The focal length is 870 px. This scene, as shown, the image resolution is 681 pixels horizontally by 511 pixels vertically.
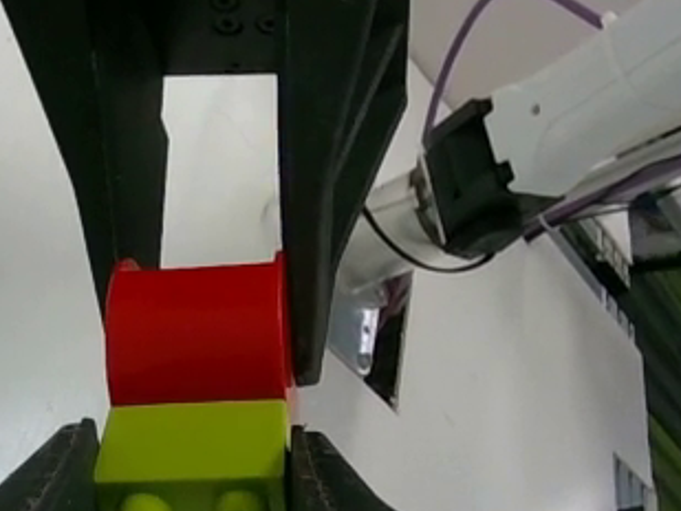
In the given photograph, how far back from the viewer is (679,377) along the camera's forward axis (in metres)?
4.210

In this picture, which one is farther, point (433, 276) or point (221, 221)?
point (433, 276)

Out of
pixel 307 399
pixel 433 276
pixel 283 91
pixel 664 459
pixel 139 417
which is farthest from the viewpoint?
pixel 664 459

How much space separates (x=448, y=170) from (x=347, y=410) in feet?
0.569

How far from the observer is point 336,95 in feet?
0.529

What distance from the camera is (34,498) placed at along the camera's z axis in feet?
0.337

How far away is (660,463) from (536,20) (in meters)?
3.100

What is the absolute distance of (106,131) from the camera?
0.165 meters

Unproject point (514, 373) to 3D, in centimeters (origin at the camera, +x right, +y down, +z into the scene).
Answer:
(16.2, 11.2, 83.1)

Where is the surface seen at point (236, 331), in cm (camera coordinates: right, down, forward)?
(-1.8, 1.3, 15.0)

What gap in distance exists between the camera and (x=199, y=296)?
0.502 ft

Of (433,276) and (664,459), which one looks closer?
(433,276)

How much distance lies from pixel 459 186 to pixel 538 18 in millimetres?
356

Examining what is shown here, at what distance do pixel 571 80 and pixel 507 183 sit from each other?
0.071 meters

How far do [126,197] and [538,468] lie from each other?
0.697 meters

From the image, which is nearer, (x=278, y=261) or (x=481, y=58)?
(x=278, y=261)

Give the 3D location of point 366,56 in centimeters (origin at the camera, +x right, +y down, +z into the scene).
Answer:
(0.5, -4.1, 18.7)

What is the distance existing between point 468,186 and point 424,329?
0.188 m

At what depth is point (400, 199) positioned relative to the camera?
0.607 m

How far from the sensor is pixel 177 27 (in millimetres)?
202

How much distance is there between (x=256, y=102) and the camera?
653 mm

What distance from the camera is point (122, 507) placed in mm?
130

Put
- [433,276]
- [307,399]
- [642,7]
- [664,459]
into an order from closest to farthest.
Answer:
[642,7]
[307,399]
[433,276]
[664,459]
